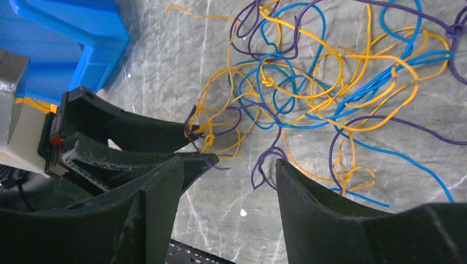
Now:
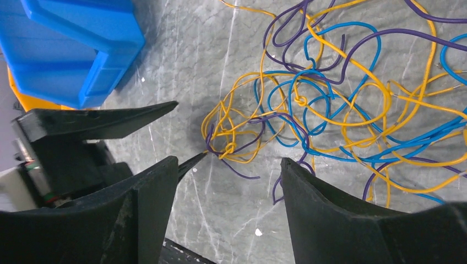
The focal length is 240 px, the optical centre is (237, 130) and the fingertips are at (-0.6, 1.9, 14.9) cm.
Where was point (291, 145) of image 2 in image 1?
[268, 127]
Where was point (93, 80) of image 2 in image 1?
[80, 76]
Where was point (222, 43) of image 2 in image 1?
[199, 31]
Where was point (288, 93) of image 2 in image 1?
[257, 77]
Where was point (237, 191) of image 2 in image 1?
[221, 173]
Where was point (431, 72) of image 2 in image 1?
[373, 35]
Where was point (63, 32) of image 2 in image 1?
[50, 27]
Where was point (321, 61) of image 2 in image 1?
[281, 43]
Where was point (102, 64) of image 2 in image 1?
[88, 59]
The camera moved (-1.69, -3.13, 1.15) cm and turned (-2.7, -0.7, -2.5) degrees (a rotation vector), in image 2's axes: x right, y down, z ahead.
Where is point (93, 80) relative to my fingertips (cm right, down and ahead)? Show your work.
Same point in image 1: (80, 76)
Lens distortion: small
Corrected for the turn = (80, 76) rotated by (2.7, 0.7, 2.5) degrees = (85, 58)
Shift in y = 58 - 80 = -22 px
Pixels from centre = 58 - 130 = -72 px
Depth = (focal length * move down - pixels from centre * move ahead) / shift = (240 * (-3.13) - (-72) * 1.15) / (-22) = (-751.2 - (-82.8)) / (-22) = -668.4 / (-22) = 30.4 cm
Right of the camera ~ -18.5 cm
Down from the camera ~ -6.5 cm
Offset = (right, down, depth) - fingertips = (-18.5, -6.5, 30.4) - (-0.6, 1.9, 14.9) = (-17.9, -8.4, 15.5) cm
Between the fingers? no
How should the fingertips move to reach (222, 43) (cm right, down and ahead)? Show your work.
Same point in image 1: (199, 31)
Lens distortion: small
Corrected for the turn = (199, 31) rotated by (2.7, 0.7, 2.5) degrees = (206, 16)
Shift in y = 16 - 43 = -27 px
Pixels from centre = 16 - 130 = -114 px
Depth = (focal length * move down - pixels from centre * move ahead) / shift = (240 * (-3.13) - (-114) * 1.15) / (-27) = (-751.2 - (-131.1)) / (-27) = -620.1 / (-27) = 23.0 cm
Right of the camera ~ -1.5 cm
Down from the camera ~ -8.5 cm
Offset = (right, down, depth) - fingertips = (-1.5, -8.5, 23.0) - (-0.6, 1.9, 14.9) = (-0.9, -10.4, 8.1) cm
Between the fingers? no
